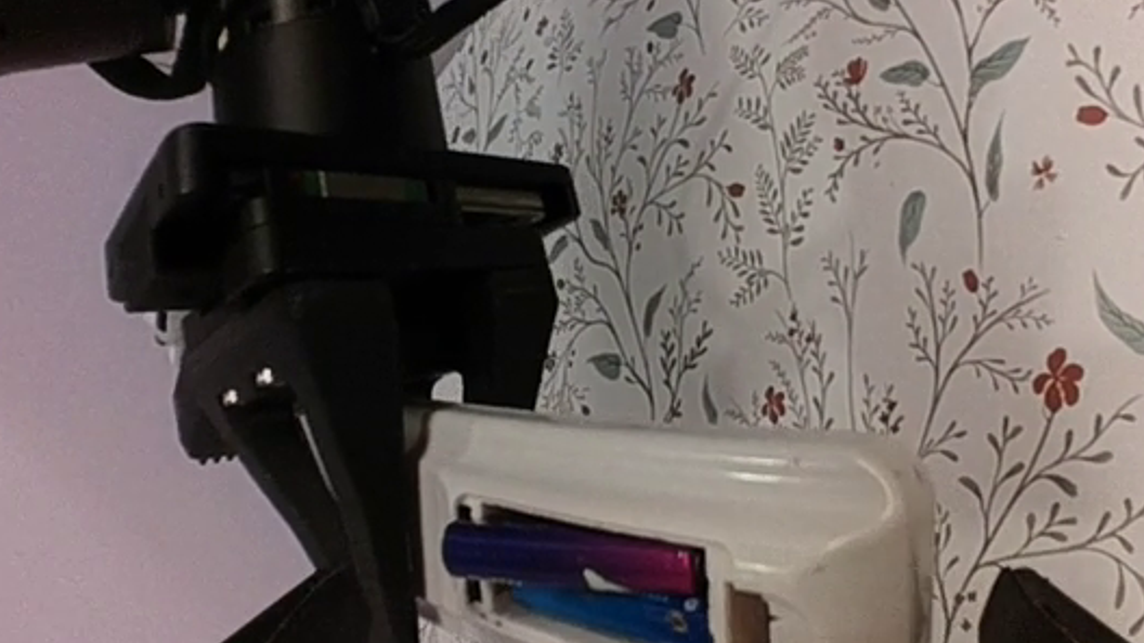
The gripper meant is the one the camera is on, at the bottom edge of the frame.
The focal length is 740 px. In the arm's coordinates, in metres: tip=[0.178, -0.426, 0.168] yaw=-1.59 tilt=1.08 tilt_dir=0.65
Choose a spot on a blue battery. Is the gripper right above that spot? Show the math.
Blue battery: pixel (666, 624)
Where the gripper would land: (700, 623)
Offset right in the picture ≈ -0.007 m
Offset up in the picture ≈ -0.001 m
Picture right, in the arm's axes = (cos(yaw), sin(yaw)) = (cos(-1.59), sin(-1.59)) = (-0.019, -1.000)
Picture up, in the arm's axes = (-sin(yaw), cos(yaw)) = (1.000, -0.019)
Move = offset right * picture right + offset up * picture up = -0.007 * (-0.019, -1.000) + (-0.001) * (1.000, -0.019) = (-0.001, 0.007) m
Goal = tip + move = (0.178, -0.426) + (-0.001, 0.007) = (0.177, -0.419) m
Distance to move = sqrt((-0.001)^2 + 0.007^2) = 0.007 m
Lined up (within 0.02 m)? 0.007 < 0.02, so yes
